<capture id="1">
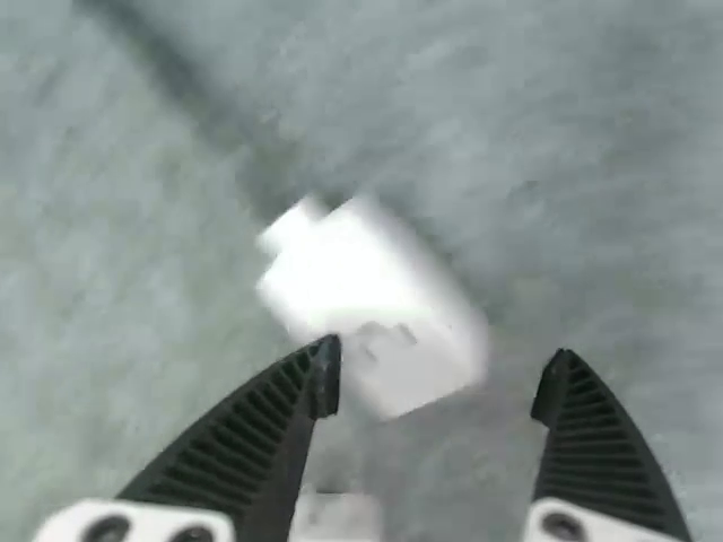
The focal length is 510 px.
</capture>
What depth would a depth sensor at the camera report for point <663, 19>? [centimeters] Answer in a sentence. Along the camera's viewing axis, point <663, 19> is 12.0 cm out.
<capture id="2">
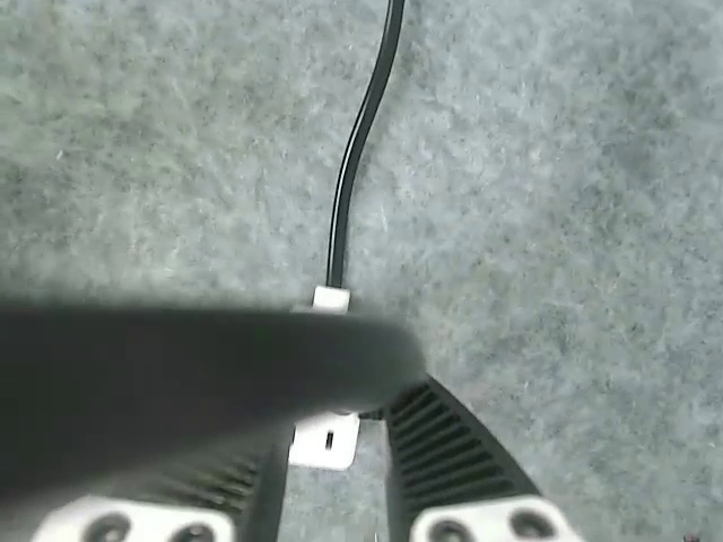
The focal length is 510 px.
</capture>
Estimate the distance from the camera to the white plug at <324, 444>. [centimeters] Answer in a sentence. From the lens, the white plug at <324, 444> is about 17.4 cm away.
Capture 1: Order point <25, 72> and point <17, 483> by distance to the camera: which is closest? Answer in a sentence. In the comparison between point <25, 72> and point <17, 483>, the closer to the camera is point <25, 72>.
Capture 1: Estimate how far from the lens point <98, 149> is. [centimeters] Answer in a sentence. Relative to the camera, point <98, 149> sits at a depth of 10.7 cm.
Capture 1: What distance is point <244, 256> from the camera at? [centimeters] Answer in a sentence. In camera coordinates, point <244, 256> has a depth of 11.8 cm.
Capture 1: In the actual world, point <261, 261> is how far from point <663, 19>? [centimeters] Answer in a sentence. The actual distance between point <261, 261> and point <663, 19> is close to 11.1 cm.
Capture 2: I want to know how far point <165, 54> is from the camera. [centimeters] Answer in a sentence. The camera's distance to point <165, 54> comes out to 16.3 cm.
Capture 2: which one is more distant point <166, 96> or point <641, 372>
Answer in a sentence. For point <166, 96> versus point <641, 372>, the deeper object is point <641, 372>.
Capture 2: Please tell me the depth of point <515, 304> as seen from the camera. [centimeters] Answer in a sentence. The camera is separated from point <515, 304> by 18.2 cm.
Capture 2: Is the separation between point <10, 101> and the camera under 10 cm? no
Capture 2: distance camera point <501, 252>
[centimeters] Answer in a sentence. From the lens, point <501, 252> is about 17.9 cm away.
